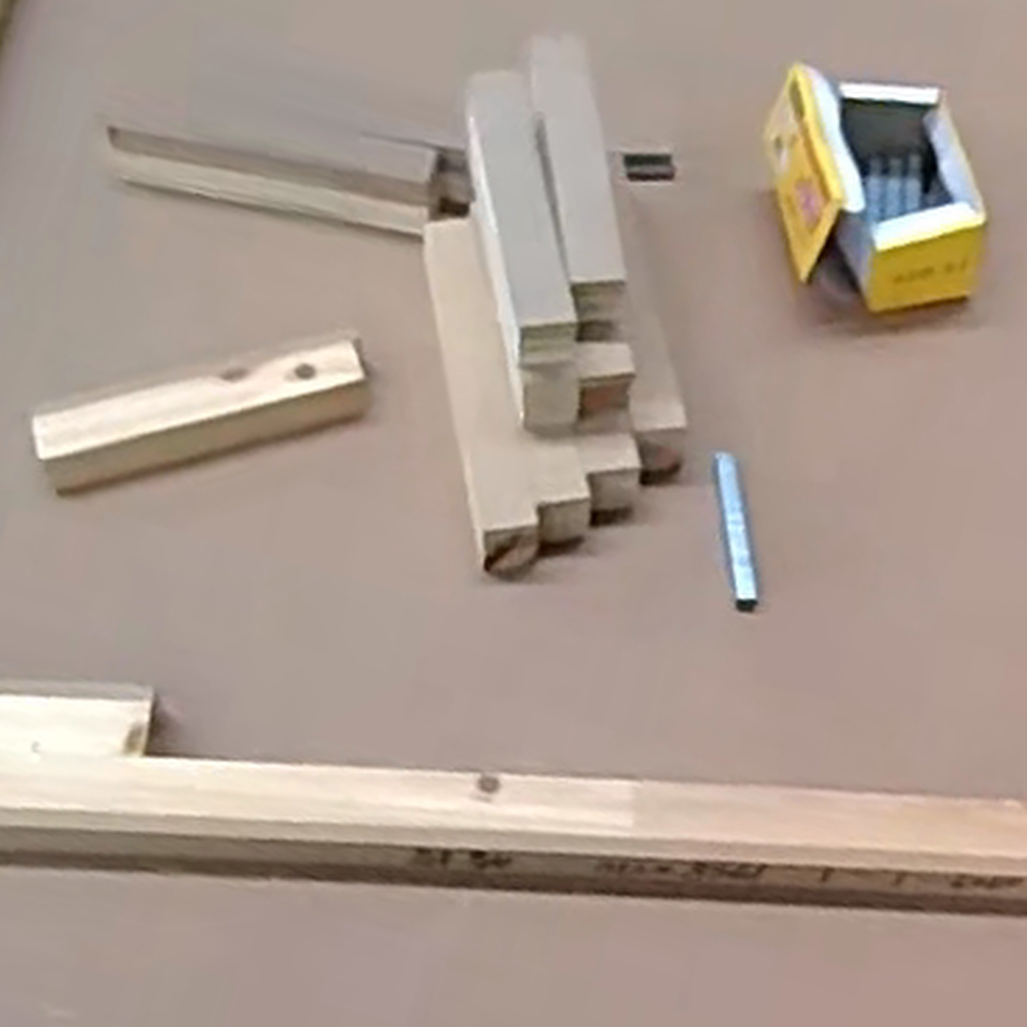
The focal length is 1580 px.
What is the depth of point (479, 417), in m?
0.902
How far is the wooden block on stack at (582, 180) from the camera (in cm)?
88.2
